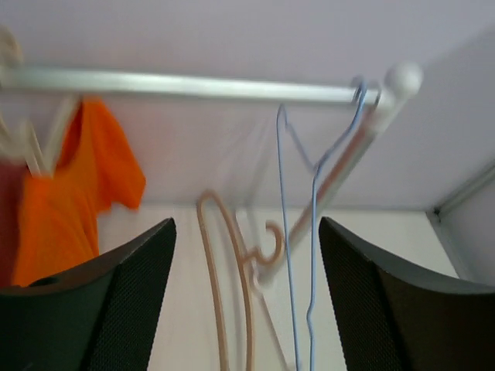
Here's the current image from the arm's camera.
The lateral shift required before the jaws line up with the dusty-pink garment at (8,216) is 26.0 centimeters to the left.
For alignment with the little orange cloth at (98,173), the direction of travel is left.
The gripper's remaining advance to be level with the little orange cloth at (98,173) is 24.5 centimeters.
